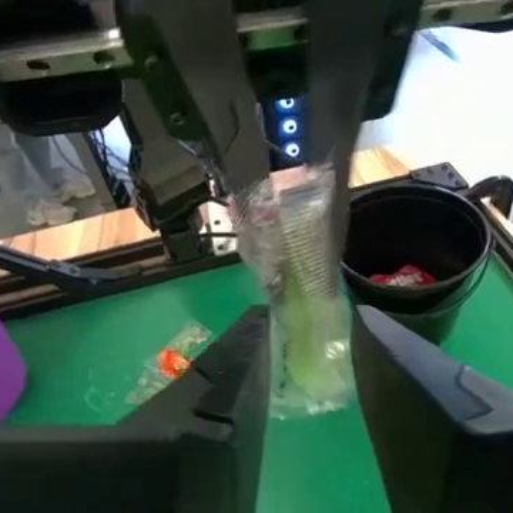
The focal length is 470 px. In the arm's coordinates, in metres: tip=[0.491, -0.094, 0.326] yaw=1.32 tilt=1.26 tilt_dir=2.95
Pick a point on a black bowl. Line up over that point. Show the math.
Black bowl: pixel (451, 227)
Spot straight below the gripper: below the picture
Gap right in the picture ~ 0.128 m
Gap up in the picture ~ 0.318 m
Picture right, in the arm's axes = (cos(yaw), sin(yaw)) = (cos(1.32), sin(1.32)) = (0.248, 0.969)
Picture up, in the arm's axes = (-sin(yaw), cos(yaw)) = (-0.969, 0.248)
Move = gap right * picture right + gap up * picture up = 0.128 * (0.248, 0.969) + 0.318 * (-0.969, 0.248) = (-0.276, 0.203) m
Target = tip + move = (0.491, -0.094) + (-0.276, 0.203) = (0.215, 0.109) m
Length of the move = sqrt((-0.276)**2 + 0.203**2) = 0.343 m
Lined up to begin with (within 0.02 m)? 0.343 >= 0.02, so no
